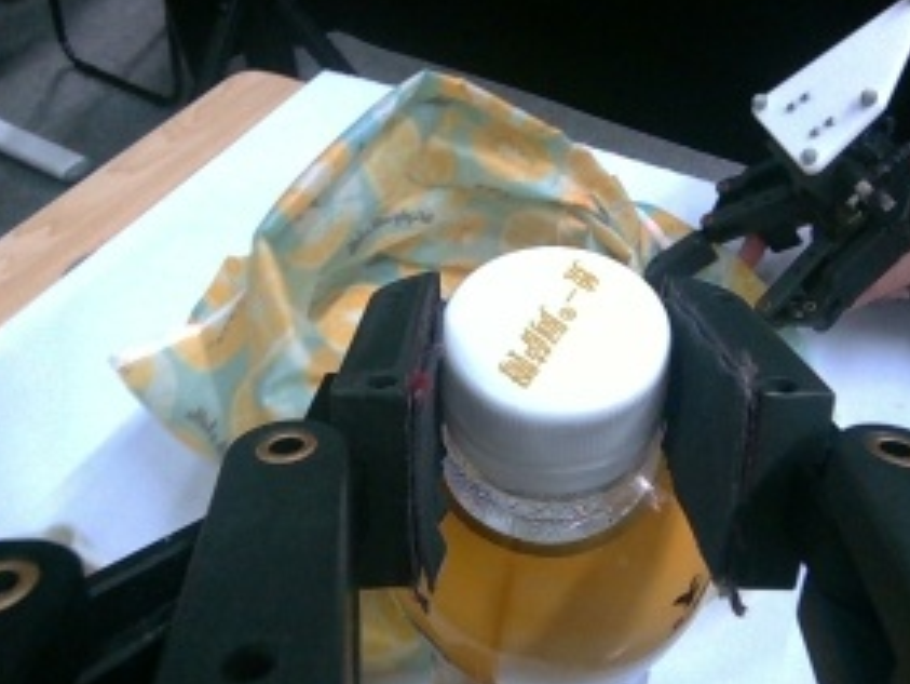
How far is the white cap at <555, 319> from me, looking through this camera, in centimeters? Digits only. 9.5
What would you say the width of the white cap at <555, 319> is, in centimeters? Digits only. 2.8
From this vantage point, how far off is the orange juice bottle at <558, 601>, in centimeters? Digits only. 10.0
